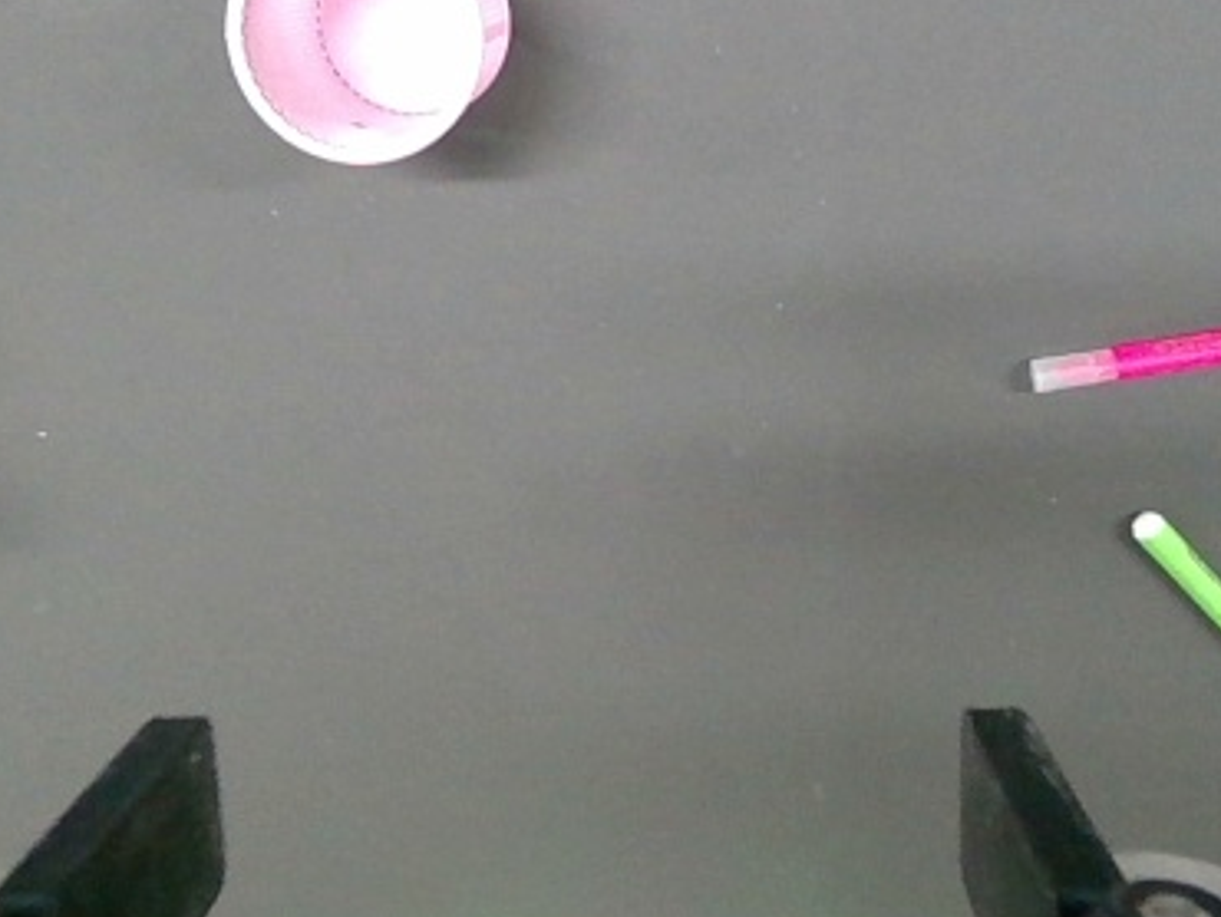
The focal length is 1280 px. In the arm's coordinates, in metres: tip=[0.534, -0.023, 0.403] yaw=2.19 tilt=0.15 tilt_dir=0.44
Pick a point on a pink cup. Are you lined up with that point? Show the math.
Pink cup: at (371, 18)
Where the gripper would land: (677, 234)
Offset right in the image ≈ -0.126 m
Offset up in the image ≈ 0.096 m
Image right, in the arm's axes = (cos(yaw), sin(yaw)) = (cos(2.19), sin(2.19)) = (-0.580, 0.814)
Image up, in the arm's axes = (-sin(yaw), cos(yaw)) = (-0.814, -0.580)
Move = offset right · image right + offset up · image up = -0.126 · (-0.580, 0.814) + 0.096 · (-0.814, -0.580) = (-0.005, -0.158) m
Goal = tip + move = (0.534, -0.023) + (-0.005, -0.158) = (0.529, -0.181) m
Distance to move = √((-0.005)² + (-0.158)²) = 0.158 m
Lined up (within 0.02 m)? 0.158 ≥ 0.02, so no
